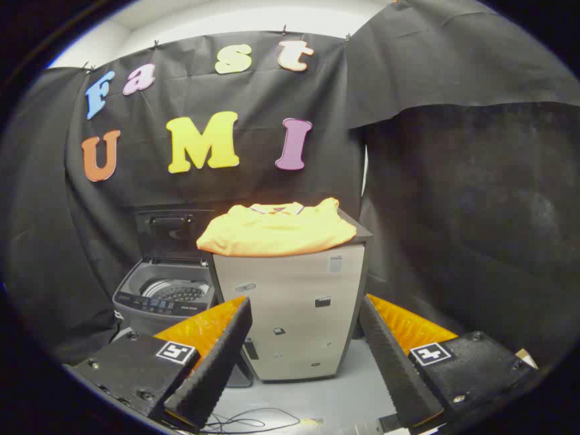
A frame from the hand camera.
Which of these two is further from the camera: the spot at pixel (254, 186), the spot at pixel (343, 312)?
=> the spot at pixel (254, 186)
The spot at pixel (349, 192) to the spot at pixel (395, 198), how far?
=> 290 mm
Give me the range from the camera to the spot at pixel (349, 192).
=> 1053 mm
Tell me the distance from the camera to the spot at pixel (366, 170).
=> 991 mm
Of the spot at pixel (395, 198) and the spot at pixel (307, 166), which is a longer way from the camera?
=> the spot at pixel (307, 166)
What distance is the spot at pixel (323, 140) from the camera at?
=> 994 mm
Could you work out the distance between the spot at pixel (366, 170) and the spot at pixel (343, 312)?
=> 767 mm
